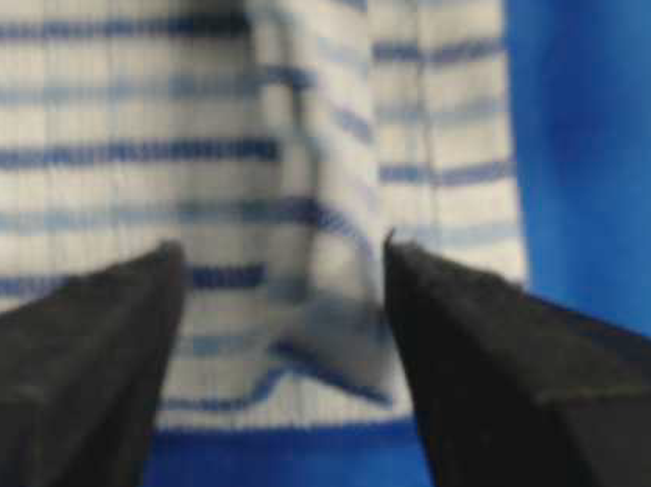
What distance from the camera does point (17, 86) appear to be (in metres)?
0.21

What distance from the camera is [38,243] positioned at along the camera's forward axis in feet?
0.65

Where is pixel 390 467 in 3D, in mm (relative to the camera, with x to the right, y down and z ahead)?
(13, 44, 197)

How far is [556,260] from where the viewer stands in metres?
0.21

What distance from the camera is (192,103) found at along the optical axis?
0.21 metres

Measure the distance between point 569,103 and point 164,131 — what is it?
0.284 ft

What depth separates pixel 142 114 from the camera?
0.21 m

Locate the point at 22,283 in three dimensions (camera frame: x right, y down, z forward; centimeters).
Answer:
(-6.1, 0.8, 19.6)

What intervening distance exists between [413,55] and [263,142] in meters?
0.04

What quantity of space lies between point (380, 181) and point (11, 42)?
84mm

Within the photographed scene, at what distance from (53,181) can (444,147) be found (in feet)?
0.27

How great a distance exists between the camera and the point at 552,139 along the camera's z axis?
21.4 cm

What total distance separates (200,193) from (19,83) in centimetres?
4.6

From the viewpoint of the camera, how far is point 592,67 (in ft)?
0.72

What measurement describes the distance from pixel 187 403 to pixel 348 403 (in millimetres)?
32

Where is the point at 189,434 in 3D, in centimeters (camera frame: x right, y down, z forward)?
(-2.7, 3.8, 19.3)

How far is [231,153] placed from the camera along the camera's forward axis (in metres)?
0.21

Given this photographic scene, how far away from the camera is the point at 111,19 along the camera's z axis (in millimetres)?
212
